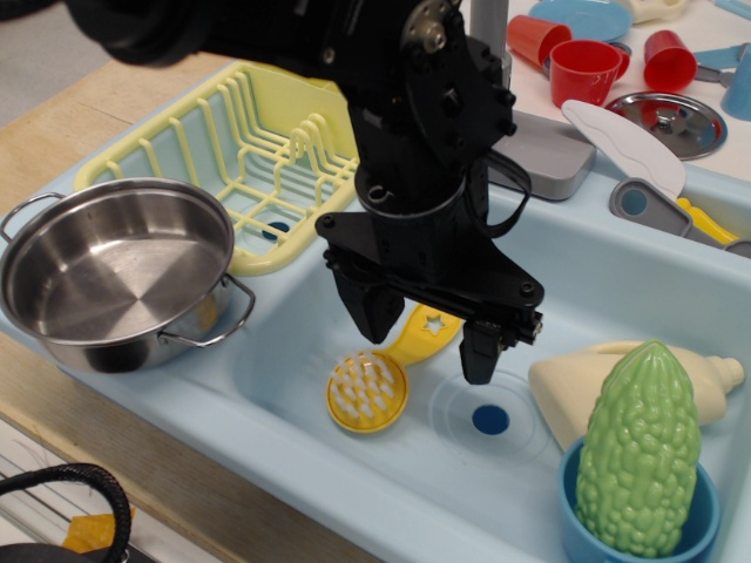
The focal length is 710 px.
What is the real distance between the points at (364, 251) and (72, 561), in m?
0.16
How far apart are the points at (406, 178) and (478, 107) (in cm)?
3.2
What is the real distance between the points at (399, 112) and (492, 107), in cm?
3.1
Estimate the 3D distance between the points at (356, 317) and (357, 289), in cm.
2.6
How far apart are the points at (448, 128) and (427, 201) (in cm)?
3.1
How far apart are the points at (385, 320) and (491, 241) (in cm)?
7.8
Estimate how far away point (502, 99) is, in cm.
23.1
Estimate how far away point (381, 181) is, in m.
0.25
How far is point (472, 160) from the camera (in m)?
0.24
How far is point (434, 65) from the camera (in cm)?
19.8
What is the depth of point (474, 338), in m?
0.28
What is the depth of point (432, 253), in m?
0.26
